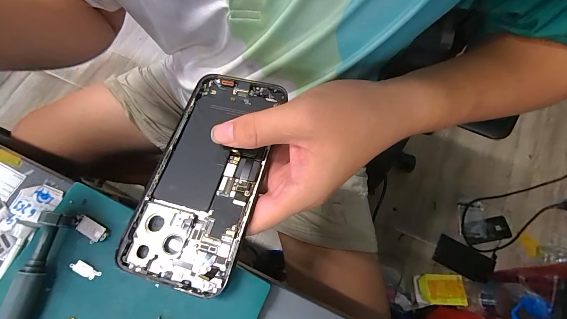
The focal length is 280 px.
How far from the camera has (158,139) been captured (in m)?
0.552

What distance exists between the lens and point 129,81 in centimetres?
52.5

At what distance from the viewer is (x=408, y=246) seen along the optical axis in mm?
881

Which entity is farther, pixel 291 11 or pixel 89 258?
pixel 291 11

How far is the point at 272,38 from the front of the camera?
24.2 cm

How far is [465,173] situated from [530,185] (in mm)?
199

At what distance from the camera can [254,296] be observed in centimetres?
17.9

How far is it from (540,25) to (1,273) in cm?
44.8

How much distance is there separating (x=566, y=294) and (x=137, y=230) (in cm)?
73.3

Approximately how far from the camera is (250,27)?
245 mm

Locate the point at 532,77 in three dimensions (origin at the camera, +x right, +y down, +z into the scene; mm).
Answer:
(206, -68, 230)

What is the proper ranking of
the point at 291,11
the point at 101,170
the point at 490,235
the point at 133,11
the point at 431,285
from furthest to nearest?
1. the point at 490,235
2. the point at 431,285
3. the point at 101,170
4. the point at 133,11
5. the point at 291,11

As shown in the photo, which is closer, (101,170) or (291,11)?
(291,11)

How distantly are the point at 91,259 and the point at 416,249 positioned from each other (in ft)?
2.962

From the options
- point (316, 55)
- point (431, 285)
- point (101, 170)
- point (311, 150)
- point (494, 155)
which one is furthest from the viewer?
point (494, 155)

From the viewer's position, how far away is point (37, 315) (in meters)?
0.177

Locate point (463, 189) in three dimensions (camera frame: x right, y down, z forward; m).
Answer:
(0.601, 0.101, 0.928)

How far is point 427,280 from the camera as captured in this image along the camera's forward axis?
760mm

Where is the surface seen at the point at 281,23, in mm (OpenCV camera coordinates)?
(-1, -111, 227)

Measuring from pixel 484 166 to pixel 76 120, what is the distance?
46.73 inches

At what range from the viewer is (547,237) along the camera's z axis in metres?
0.861

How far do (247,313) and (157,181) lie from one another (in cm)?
10.9

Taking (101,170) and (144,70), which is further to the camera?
(101,170)
